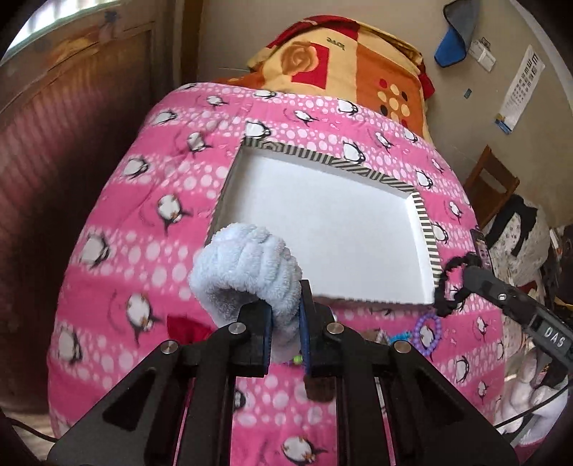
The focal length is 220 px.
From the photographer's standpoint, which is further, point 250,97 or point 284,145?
point 250,97

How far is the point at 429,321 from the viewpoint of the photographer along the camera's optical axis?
0.271m

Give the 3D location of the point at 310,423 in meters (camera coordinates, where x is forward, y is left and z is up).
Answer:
(0.175, -0.030, -0.205)

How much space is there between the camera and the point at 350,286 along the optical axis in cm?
27.1

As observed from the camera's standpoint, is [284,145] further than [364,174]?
No

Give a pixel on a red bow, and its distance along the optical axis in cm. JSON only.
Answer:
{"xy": [183, 328], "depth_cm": 18.6}

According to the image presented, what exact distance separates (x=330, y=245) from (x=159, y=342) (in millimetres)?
243

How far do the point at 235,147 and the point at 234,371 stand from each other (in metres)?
0.355

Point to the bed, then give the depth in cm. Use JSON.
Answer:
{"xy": [118, 251], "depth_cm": 21.7}

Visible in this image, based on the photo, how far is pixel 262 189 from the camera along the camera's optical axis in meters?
0.316

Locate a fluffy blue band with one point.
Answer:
(247, 265)

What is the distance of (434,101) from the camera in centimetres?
60.2

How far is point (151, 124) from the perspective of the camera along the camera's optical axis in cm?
33.0

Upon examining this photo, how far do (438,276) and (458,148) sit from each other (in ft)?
2.990

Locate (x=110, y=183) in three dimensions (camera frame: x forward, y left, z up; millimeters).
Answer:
(255, 266, 79)

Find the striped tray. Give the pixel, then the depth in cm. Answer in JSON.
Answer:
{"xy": [424, 222], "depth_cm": 33.0}

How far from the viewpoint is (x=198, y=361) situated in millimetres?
65

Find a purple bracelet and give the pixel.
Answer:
[426,332]

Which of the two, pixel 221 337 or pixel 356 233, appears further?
pixel 356 233

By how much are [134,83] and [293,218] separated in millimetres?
539

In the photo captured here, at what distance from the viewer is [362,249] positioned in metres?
0.304

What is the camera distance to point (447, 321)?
27.6 centimetres
